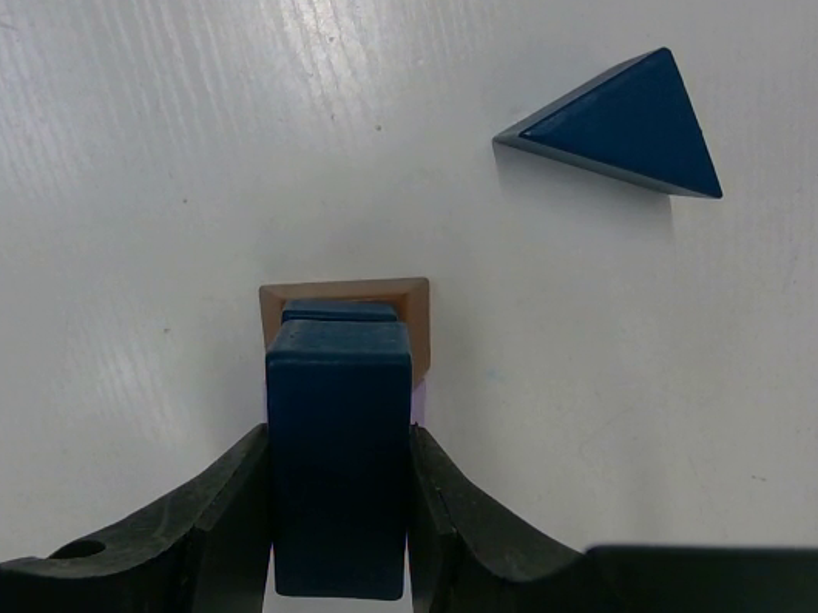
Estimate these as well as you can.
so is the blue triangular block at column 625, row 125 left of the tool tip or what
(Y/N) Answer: N
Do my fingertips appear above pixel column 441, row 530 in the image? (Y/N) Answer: Y
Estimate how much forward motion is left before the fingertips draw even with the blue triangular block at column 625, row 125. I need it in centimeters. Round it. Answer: 6
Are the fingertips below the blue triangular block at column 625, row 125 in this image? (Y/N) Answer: Y
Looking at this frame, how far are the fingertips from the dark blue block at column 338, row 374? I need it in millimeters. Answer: 32
